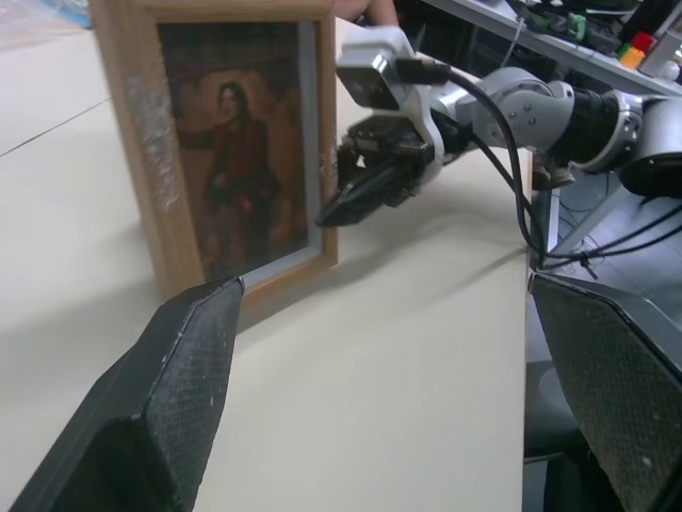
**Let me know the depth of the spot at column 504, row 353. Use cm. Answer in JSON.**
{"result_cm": 28.3}

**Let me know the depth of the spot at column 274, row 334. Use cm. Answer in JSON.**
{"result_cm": 24.6}

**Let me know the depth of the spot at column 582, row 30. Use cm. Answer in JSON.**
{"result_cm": 96.6}

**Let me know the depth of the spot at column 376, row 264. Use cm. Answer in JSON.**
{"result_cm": 30.0}

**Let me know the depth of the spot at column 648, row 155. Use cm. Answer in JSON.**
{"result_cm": 33.1}

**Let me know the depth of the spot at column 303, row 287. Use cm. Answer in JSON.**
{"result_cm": 27.2}

